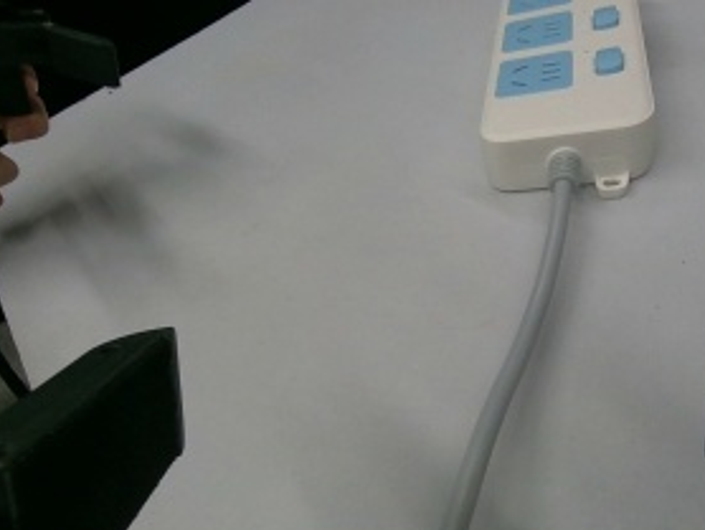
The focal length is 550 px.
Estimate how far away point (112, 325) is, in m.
0.281
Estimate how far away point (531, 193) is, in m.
0.247
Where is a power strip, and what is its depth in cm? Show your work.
Position in the image: (569, 92)
Endpoints: (485, 98), (653, 98)
Span in pixels = 653 - 485 = 168 px
Actual span ≈ 7.1 cm
Depth = focal length * actual span / span in pixels = 550 * 7.1 / 168 = 23.2 cm
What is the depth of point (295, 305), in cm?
24.9
